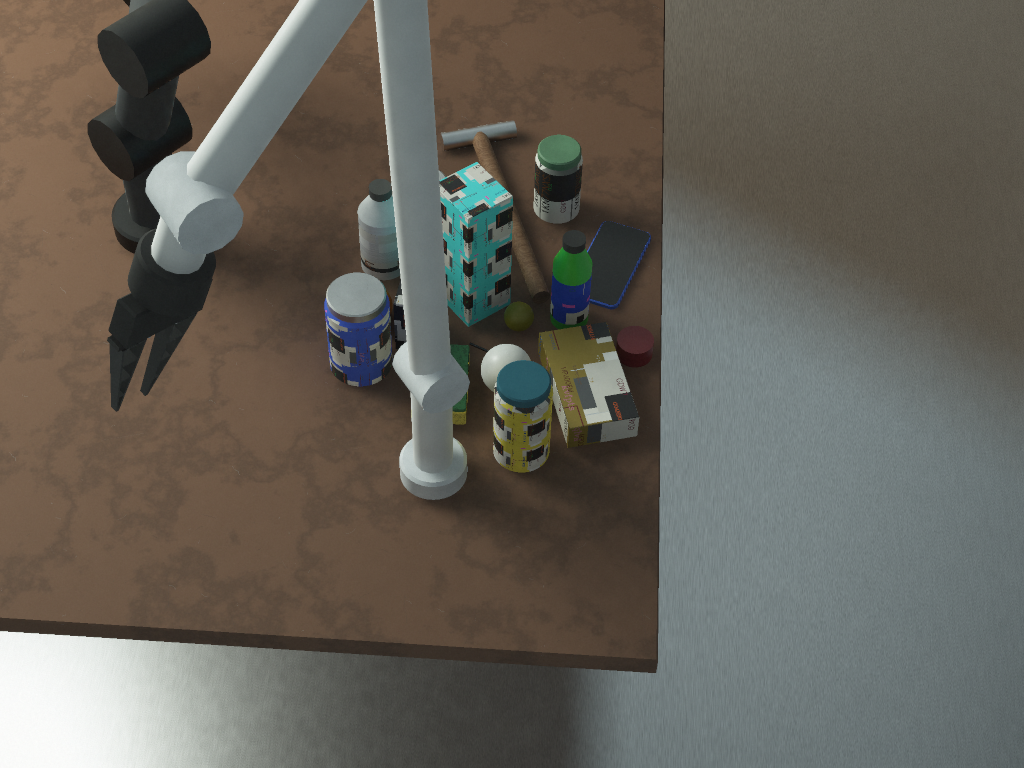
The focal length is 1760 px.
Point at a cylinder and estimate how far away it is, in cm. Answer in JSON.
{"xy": [635, 346], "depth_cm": 229.7}
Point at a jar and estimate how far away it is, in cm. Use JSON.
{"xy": [558, 179], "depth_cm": 239.9}
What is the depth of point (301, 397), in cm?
226.8
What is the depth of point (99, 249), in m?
2.426
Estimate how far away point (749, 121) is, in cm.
391.3
